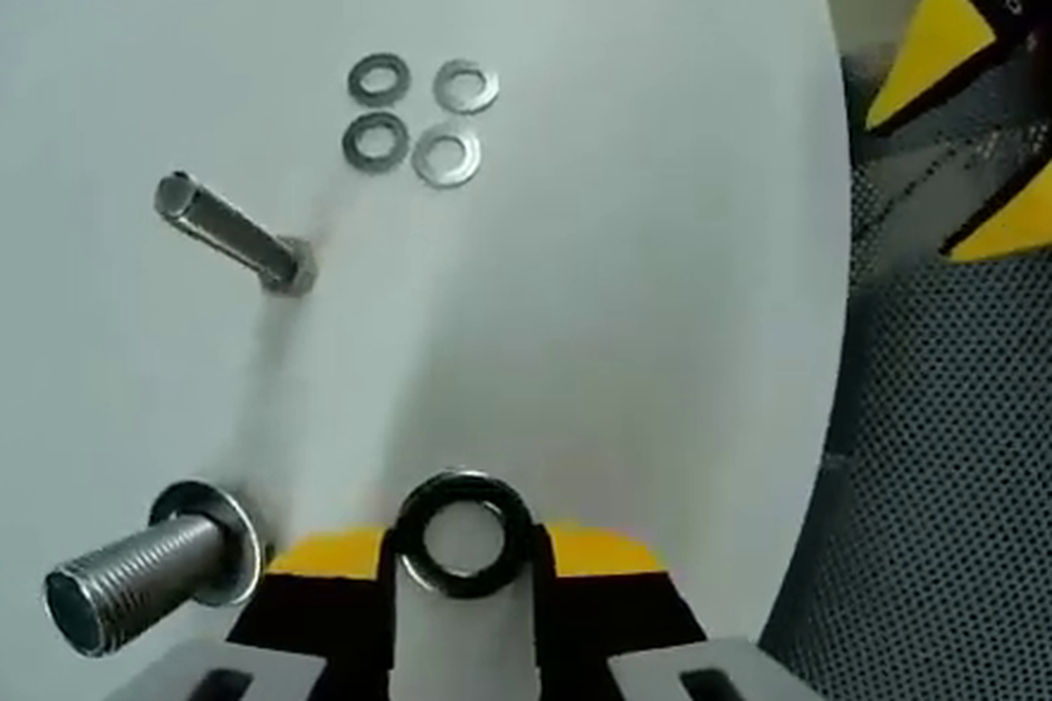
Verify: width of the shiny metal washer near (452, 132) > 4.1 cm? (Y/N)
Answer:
N
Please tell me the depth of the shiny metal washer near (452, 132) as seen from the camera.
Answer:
138 mm
